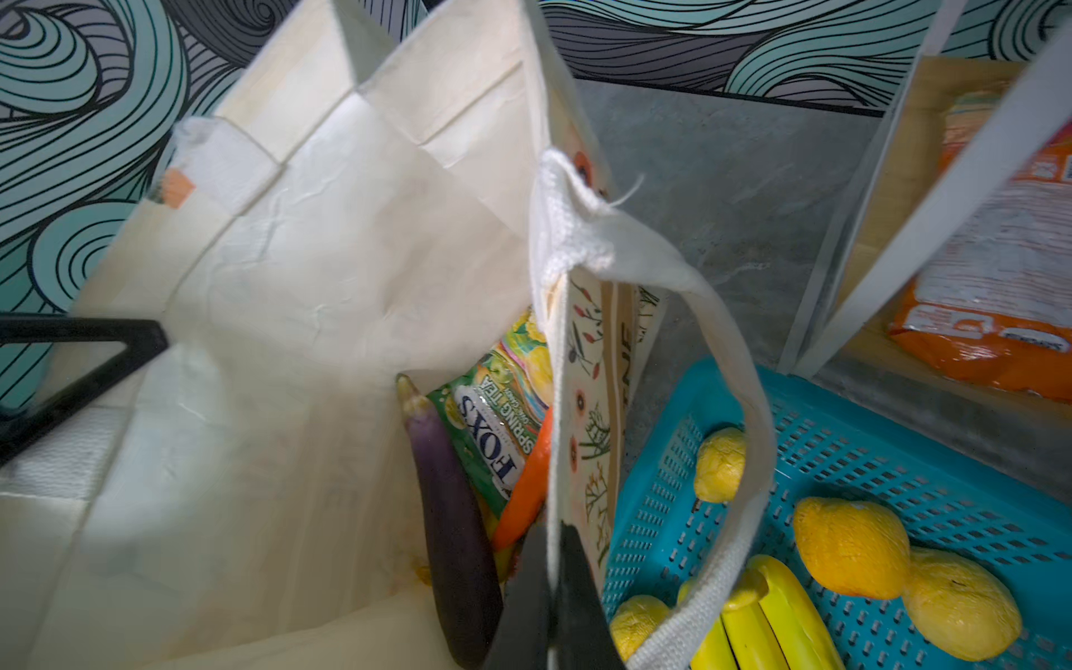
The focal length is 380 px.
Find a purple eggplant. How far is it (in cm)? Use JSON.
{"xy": [455, 536], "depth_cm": 25.9}
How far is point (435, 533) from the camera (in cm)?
26.1
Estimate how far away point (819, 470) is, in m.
0.291
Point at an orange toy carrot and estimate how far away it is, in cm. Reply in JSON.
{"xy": [519, 515], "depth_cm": 27.4}
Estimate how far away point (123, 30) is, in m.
0.366
